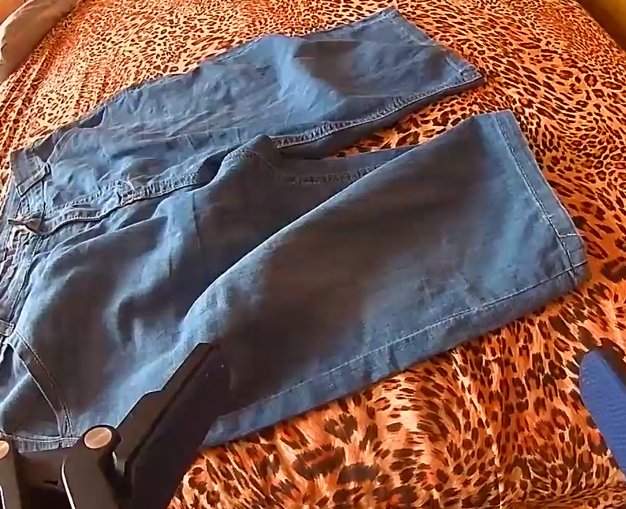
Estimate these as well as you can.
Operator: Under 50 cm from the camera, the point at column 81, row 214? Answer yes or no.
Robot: yes
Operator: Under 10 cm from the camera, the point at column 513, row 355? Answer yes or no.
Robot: no
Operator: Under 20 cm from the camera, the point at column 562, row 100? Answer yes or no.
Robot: no
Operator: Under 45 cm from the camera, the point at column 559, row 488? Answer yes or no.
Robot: yes
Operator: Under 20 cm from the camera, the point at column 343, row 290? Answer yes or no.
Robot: no
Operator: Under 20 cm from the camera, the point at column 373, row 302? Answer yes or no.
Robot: no
